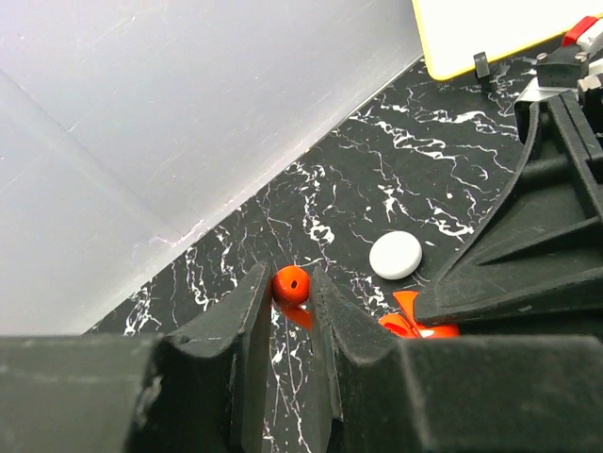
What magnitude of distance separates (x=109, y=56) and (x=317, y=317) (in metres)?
0.497

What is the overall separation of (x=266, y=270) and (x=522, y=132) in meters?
0.202

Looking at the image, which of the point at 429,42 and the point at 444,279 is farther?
the point at 429,42

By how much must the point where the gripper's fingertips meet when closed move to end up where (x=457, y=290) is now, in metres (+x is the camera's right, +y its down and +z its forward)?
(0.074, 0.008, 0.013)

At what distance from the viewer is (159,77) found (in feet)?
1.618

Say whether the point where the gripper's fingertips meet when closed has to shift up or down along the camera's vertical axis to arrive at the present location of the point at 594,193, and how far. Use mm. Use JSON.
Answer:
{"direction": "up", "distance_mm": 32}

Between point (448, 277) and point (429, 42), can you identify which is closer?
point (448, 277)

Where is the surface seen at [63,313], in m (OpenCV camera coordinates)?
(-0.391, 0.143, 0.620)

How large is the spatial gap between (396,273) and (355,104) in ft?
1.142

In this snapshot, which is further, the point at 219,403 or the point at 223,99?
the point at 223,99

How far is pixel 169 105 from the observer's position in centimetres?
51.5

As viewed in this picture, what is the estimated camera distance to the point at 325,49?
1.801 feet

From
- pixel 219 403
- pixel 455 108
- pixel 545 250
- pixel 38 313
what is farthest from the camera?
pixel 38 313

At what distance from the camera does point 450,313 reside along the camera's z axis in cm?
15.8

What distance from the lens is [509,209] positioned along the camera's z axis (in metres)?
0.170

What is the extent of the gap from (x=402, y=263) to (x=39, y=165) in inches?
19.25

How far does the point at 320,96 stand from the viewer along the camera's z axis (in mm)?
585

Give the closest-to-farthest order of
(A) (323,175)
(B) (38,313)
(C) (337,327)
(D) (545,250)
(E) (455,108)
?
(C) (337,327), (D) (545,250), (E) (455,108), (A) (323,175), (B) (38,313)

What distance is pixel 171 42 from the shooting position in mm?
477

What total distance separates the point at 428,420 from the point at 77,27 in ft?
1.801

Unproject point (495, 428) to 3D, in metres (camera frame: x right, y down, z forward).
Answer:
(0.016, 0.016, 0.029)

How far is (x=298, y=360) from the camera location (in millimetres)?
352

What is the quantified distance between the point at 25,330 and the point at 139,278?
8.20 inches

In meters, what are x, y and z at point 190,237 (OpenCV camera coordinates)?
(-0.172, 0.013, 0.613)

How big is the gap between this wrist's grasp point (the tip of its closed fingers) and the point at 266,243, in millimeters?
346

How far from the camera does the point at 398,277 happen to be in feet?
1.107

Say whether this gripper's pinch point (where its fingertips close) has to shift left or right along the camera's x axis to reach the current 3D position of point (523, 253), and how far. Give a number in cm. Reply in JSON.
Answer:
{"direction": "right", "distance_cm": 9.7}
